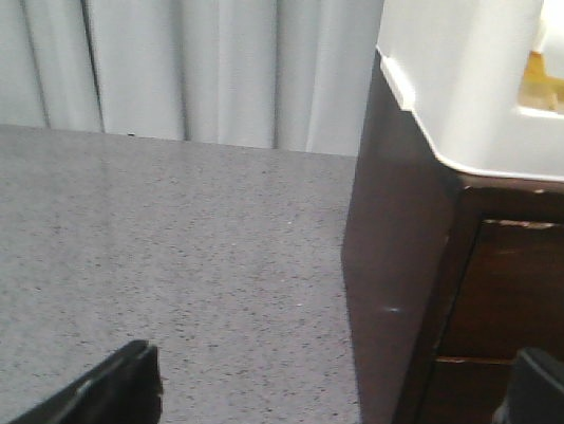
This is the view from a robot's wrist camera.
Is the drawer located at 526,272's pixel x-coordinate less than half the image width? No.
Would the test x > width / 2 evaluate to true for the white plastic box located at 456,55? Yes.
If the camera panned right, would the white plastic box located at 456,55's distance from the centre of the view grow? No.
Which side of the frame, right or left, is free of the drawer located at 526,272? Left.
